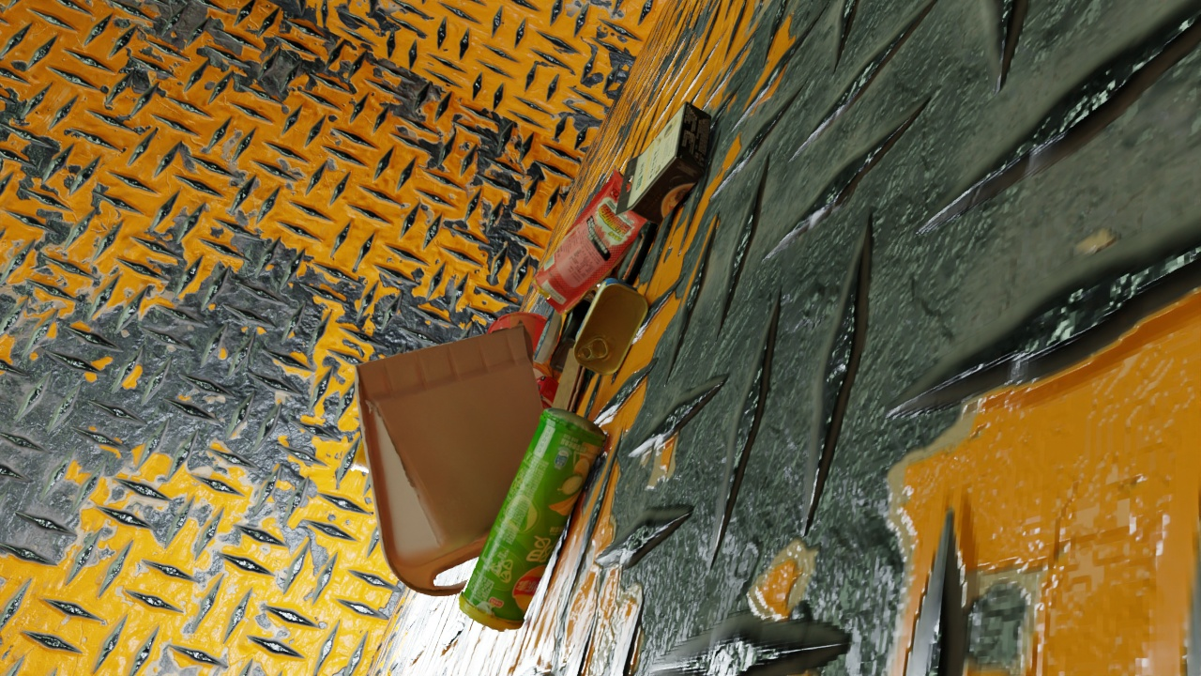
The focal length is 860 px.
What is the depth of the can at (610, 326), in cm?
99.2
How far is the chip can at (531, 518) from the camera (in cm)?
86.7
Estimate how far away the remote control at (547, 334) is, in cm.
128.8
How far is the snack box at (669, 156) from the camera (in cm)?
106.0
